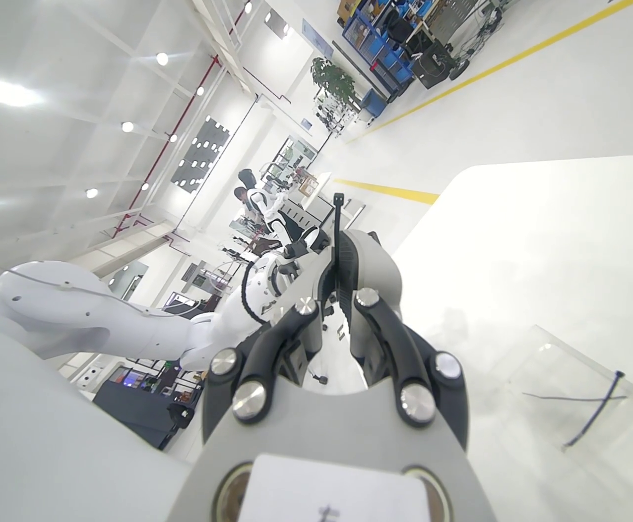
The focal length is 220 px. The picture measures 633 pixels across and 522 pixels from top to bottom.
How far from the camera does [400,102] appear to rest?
3.87 m

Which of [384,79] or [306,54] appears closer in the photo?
[384,79]

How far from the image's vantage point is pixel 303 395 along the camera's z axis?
64 millimetres

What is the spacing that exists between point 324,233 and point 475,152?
1883mm

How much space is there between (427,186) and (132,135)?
6.54 meters

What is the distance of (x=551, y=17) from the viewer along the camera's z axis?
1.50m

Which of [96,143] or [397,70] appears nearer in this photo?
[397,70]

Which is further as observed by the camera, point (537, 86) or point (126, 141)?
point (126, 141)

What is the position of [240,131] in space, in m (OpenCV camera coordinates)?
(-2.101, -3.649, 6.107)

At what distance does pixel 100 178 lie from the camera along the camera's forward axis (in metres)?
5.21

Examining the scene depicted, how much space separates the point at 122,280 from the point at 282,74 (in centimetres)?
685.9

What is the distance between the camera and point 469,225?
46.8 cm

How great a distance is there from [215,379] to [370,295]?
0.06m

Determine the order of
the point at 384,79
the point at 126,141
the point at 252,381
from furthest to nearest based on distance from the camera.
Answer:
the point at 126,141
the point at 384,79
the point at 252,381

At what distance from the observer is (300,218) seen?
120.32 inches

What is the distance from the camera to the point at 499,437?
273 millimetres

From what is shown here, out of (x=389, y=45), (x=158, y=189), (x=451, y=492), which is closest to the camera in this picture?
(x=451, y=492)

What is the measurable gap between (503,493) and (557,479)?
60 mm

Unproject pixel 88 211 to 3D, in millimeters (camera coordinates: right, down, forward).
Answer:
(-5159, -1166, 5471)

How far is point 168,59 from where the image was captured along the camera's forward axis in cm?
470.7

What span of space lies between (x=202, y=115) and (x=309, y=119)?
114.67 inches

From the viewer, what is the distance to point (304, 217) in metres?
3.07

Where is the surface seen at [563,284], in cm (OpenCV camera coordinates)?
(34.7, 3.3, 28.3)
